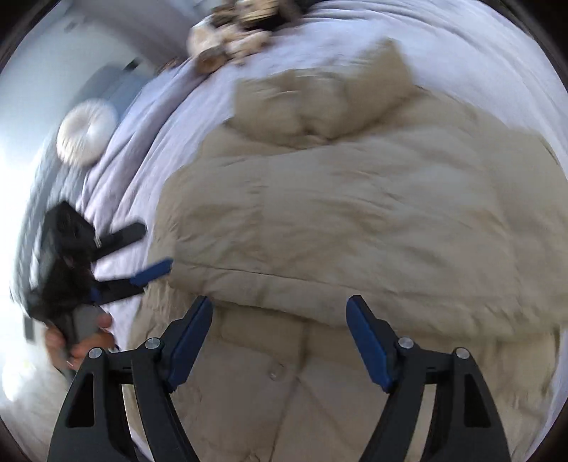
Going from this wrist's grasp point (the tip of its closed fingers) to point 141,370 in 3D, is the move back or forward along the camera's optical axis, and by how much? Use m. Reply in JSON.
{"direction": "back", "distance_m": 0.077}

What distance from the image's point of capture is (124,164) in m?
0.53

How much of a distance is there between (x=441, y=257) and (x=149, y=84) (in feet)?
5.25

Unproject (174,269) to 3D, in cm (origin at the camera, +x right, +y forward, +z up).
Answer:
(-12.6, 24.1, -3.5)

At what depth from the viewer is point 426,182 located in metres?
0.15

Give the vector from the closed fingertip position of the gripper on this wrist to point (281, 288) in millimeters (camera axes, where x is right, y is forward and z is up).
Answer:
(1, 48, -3)

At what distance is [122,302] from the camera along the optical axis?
38.6 cm

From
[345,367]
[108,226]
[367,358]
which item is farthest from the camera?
[108,226]

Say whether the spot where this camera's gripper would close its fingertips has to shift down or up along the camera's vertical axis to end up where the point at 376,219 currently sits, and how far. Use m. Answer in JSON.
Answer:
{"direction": "up", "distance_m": 0.053}

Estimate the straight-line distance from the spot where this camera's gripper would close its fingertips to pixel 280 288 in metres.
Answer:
0.05

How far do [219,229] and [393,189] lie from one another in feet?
0.56

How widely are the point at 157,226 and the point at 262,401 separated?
30.0cm

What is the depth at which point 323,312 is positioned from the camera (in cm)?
15.8

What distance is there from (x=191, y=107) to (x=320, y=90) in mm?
485

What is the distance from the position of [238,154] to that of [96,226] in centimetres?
63.0

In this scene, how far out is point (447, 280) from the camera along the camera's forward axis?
0.12m

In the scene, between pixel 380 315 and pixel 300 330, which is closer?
pixel 380 315

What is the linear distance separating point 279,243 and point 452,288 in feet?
0.47

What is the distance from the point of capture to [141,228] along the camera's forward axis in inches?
5.95

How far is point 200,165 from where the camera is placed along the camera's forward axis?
270mm

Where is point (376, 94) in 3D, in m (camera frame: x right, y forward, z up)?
(0.102, 0.172, 0.152)

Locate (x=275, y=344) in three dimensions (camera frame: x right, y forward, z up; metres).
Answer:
(-0.003, 0.171, -0.088)

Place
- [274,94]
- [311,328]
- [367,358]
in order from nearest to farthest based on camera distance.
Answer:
1. [367,358]
2. [311,328]
3. [274,94]

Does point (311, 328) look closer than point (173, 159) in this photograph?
Yes

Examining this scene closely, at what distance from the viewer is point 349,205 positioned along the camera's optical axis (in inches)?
6.79

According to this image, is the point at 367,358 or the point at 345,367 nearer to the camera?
the point at 367,358

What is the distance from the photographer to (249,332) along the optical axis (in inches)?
7.34
